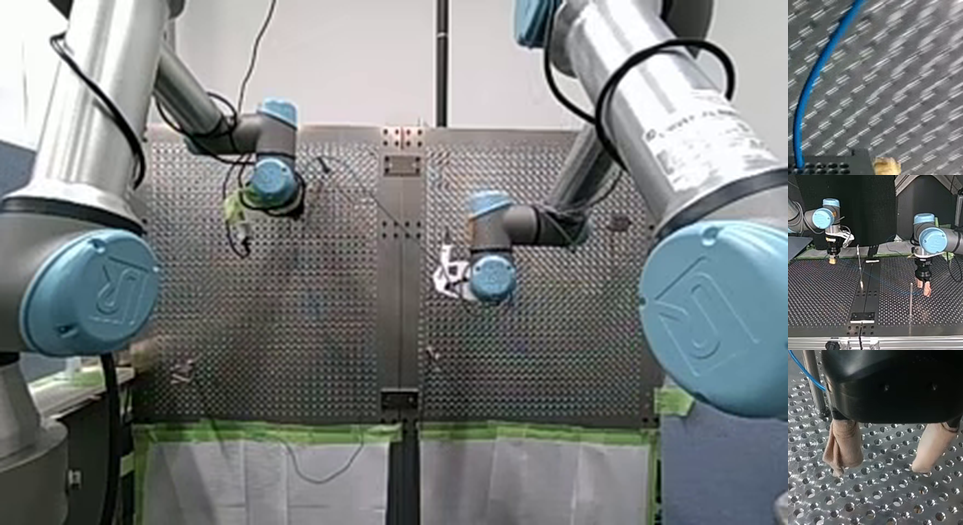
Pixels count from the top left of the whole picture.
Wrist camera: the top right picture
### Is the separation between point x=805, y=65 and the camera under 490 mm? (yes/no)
yes

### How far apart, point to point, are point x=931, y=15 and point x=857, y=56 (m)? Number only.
0.056

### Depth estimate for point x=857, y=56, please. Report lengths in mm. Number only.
278

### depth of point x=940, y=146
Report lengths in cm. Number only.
32.0

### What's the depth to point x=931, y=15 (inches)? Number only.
10.6

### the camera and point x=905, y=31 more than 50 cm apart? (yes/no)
no

